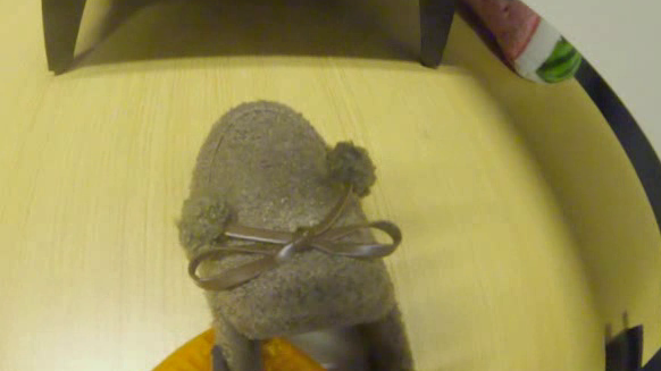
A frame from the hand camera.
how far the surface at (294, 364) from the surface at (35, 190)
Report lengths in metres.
about 0.18m
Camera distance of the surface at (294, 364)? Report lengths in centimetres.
about 11cm
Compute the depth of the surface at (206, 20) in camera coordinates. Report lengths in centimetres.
about 27cm
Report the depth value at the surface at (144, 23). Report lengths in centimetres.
about 26cm
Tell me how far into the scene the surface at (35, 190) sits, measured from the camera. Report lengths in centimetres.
about 17cm
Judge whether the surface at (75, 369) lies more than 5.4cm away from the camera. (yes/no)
yes
